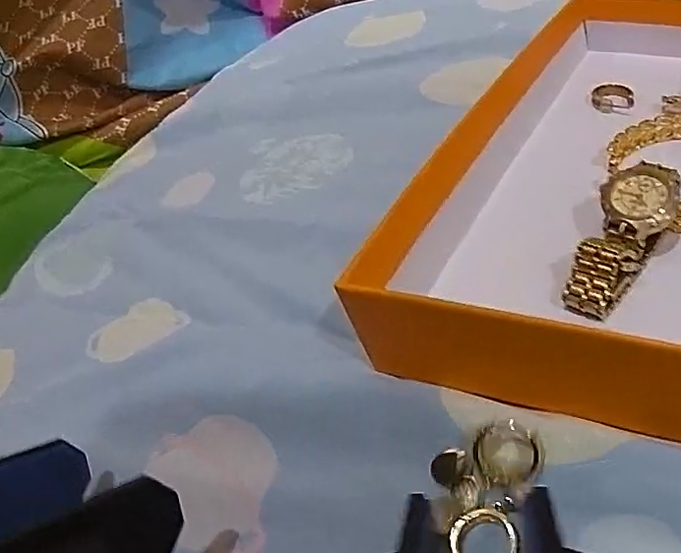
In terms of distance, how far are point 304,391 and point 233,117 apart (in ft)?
0.674

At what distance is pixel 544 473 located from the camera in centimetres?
11.9

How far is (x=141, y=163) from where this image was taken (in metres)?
0.327

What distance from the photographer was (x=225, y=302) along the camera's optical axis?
0.674 feet

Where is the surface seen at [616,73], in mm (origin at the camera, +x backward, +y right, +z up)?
(-236, 114, 92)

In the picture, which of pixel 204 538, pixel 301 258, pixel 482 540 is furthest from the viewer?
pixel 301 258

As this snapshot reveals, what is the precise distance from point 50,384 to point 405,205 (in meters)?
0.151

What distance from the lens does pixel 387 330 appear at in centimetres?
13.9

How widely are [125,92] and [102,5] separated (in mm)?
93

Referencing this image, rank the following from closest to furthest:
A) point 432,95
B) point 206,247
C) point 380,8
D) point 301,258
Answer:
1. point 301,258
2. point 206,247
3. point 432,95
4. point 380,8

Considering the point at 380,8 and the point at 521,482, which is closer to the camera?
the point at 521,482

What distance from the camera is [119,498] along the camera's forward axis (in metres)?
0.111

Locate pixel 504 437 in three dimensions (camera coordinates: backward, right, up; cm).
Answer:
(-12.4, 3.5, -3.4)

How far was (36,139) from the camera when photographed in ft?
1.735

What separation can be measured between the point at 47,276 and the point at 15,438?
0.326ft

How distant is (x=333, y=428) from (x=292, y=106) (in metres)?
0.200

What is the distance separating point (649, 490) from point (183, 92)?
21.78 inches

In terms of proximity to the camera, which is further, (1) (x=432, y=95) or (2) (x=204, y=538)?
(1) (x=432, y=95)

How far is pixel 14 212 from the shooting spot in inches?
18.55

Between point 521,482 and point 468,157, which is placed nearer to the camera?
point 521,482

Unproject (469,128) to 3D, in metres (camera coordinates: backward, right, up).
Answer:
(-0.181, 0.038, 0.046)

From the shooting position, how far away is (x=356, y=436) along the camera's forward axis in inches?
5.75

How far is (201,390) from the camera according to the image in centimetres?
17.9
